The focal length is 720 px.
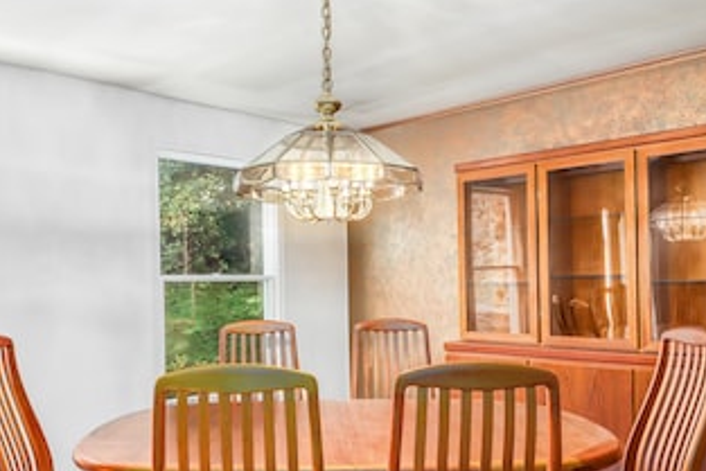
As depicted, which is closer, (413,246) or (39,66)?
(39,66)

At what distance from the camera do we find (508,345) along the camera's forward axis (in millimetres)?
4002

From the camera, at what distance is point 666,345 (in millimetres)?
2602

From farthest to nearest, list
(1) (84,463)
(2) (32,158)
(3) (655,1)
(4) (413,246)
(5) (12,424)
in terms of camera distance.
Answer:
(4) (413,246)
(2) (32,158)
(3) (655,1)
(5) (12,424)
(1) (84,463)

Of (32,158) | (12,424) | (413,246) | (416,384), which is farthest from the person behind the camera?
(413,246)

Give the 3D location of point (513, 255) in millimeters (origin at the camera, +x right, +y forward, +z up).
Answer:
(882, 4086, -124)

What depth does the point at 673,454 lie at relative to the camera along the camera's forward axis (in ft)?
8.05

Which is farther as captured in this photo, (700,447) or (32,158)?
(32,158)

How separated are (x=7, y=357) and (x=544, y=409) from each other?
6.73 feet

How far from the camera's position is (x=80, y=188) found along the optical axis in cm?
396

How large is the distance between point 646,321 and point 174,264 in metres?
2.68

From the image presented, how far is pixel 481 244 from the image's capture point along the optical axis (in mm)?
4233

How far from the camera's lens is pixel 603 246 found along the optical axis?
382cm

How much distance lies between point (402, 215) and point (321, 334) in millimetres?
1041

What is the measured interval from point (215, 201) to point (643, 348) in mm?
2707

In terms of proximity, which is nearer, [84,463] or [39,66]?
[84,463]

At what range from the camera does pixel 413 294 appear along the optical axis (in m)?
5.04

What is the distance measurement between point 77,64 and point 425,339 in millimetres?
2299

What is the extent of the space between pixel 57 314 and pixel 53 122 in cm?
105

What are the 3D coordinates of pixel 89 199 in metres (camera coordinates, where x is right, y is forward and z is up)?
(-1.50, 3.99, 0.20)

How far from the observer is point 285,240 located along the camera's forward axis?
198 inches

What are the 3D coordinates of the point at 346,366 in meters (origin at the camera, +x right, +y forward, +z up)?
(-0.06, 5.39, -1.00)

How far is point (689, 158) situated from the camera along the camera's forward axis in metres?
3.55
